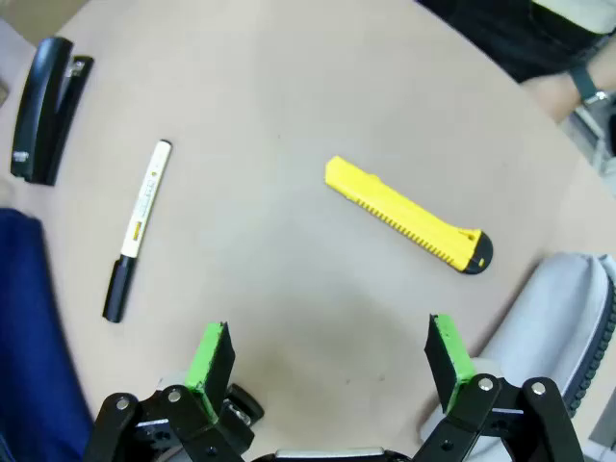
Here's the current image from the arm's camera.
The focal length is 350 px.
**Please report the distance between the lens and point <389, 447>.**
Point <389, 447> sits about 24.5 cm away.

**What distance separates point <169, 213> from the camera?**
24.1 cm from the camera.

**Compute the depth of point <372, 92> in camera coordinates.**
The depth is 27.0 cm.

